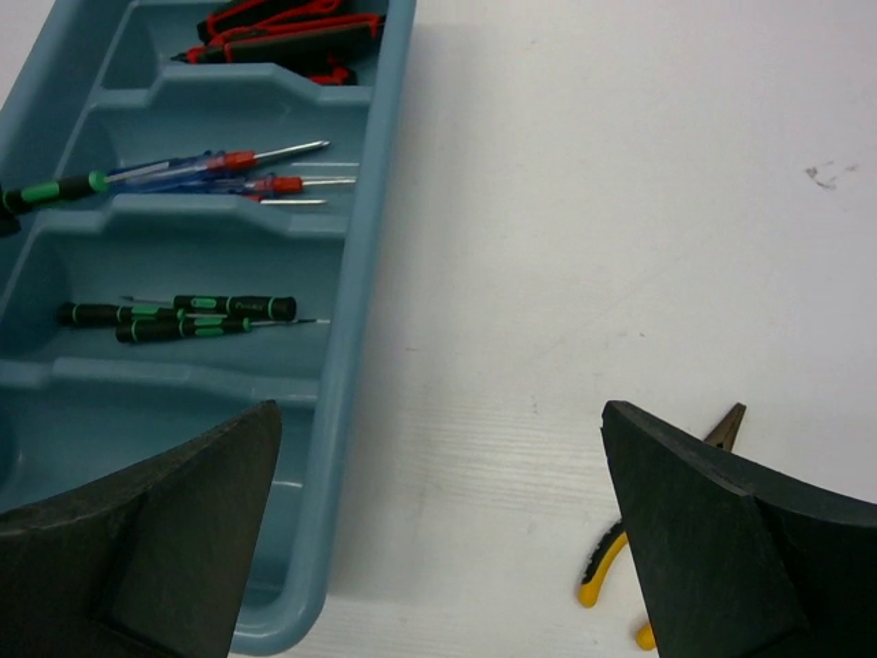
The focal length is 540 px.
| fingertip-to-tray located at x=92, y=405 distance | 311 mm |
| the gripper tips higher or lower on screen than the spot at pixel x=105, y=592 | higher |
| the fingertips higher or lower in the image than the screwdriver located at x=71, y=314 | lower |
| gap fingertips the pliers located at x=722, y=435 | 264 mm |
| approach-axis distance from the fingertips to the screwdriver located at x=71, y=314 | 201 mm |
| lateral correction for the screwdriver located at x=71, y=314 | left |
